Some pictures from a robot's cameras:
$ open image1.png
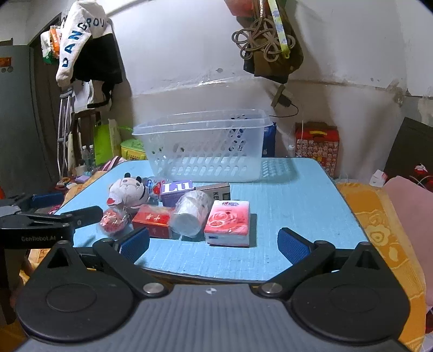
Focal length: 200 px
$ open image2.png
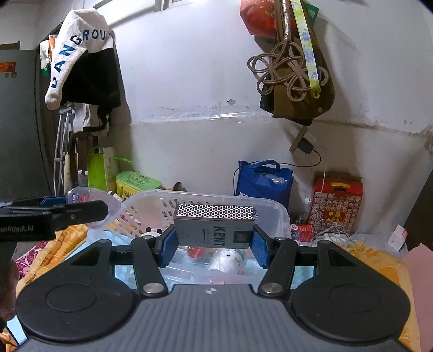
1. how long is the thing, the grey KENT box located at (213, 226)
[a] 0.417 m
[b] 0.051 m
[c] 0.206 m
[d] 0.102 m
b
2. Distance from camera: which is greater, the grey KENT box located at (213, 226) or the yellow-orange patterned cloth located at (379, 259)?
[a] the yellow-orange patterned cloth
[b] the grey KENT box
a
